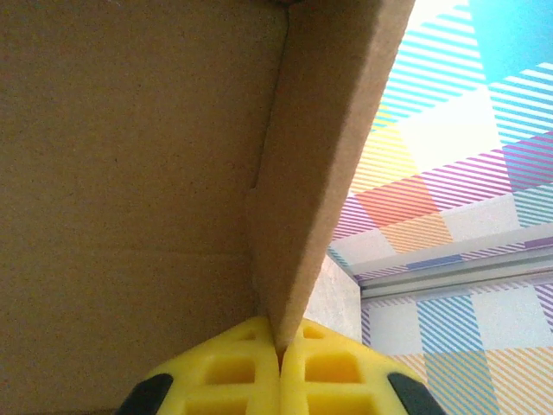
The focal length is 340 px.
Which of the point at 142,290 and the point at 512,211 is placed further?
the point at 512,211

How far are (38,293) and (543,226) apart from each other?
1.914ft

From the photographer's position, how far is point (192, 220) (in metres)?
0.12

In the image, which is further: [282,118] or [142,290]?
[142,290]

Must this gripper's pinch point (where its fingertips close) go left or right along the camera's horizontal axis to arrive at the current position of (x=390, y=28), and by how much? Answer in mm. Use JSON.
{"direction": "right", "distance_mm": 16}

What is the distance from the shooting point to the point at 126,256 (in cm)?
12.1

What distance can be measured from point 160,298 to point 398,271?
559 millimetres

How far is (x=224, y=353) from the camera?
72 millimetres

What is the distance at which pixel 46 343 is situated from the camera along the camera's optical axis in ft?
0.40

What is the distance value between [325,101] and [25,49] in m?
0.09

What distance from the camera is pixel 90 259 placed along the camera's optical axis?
0.12 m

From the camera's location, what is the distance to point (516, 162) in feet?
1.27

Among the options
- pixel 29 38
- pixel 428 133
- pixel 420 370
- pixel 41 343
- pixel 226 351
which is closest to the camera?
pixel 226 351

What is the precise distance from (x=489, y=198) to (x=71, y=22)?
484 millimetres

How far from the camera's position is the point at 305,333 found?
81 millimetres

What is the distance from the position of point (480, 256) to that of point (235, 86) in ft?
1.88

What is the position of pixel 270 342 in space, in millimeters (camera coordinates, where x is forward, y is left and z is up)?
(76, 0, -30)

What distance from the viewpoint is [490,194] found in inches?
17.06

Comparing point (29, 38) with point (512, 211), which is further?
point (512, 211)

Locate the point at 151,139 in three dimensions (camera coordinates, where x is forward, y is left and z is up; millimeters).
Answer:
(112, 40, 23)

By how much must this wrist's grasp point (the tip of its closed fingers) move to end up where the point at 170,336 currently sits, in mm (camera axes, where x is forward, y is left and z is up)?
(35, 40, -14)

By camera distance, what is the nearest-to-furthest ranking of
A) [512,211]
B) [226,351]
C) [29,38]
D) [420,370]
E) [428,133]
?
[226,351]
[29,38]
[428,133]
[512,211]
[420,370]

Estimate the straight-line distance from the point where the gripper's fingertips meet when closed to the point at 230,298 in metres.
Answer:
0.04

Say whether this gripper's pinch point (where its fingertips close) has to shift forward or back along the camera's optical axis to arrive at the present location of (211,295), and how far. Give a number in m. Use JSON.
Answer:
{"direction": "forward", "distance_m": 0.033}

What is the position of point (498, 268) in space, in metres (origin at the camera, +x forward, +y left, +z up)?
(0.531, -0.358, -0.094)

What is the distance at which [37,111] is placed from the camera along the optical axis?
0.330ft

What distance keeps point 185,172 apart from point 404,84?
282mm
